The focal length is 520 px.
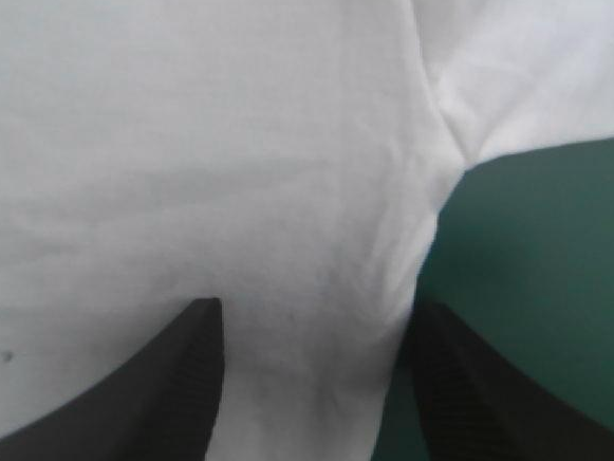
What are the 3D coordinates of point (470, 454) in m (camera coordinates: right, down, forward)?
(0.026, 0.036, 0.086)

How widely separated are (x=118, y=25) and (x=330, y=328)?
80 millimetres

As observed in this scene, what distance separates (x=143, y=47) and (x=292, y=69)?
31 mm

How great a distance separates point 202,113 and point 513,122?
67mm

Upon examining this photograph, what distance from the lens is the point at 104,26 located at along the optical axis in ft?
0.344

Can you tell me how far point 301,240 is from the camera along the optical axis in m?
0.118

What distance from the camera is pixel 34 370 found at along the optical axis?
4.95 inches

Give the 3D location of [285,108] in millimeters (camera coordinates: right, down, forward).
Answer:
(-5, -26, 110)

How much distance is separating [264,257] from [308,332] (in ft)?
0.070

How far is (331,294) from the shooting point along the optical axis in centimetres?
12.2

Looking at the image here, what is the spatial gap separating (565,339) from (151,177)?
0.104 metres

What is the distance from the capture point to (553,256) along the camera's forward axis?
0.121 meters

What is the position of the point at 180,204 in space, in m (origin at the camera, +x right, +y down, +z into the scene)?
(-0.028, -0.006, 0.116)

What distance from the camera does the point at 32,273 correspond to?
119mm

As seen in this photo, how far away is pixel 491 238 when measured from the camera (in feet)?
0.393

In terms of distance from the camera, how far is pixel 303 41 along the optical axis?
106 mm

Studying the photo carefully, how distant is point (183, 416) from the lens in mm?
94

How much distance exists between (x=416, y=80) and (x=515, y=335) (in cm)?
6.5
